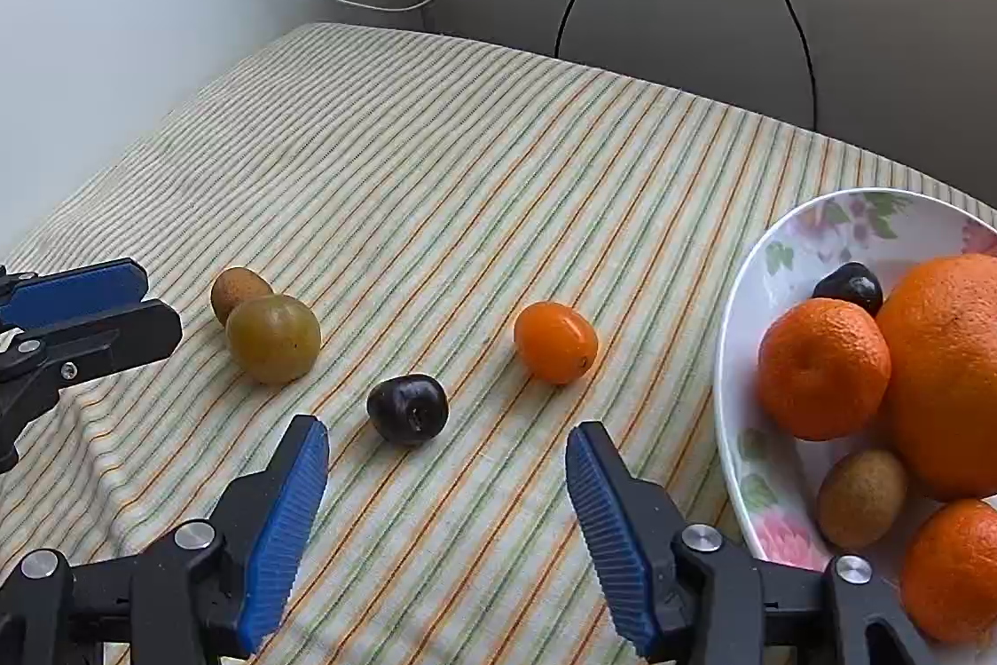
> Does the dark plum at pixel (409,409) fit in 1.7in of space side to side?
yes
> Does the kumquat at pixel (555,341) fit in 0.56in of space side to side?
no
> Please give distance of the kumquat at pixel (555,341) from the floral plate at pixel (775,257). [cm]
8cm
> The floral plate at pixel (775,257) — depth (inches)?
6in
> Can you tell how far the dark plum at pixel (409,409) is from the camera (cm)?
16cm
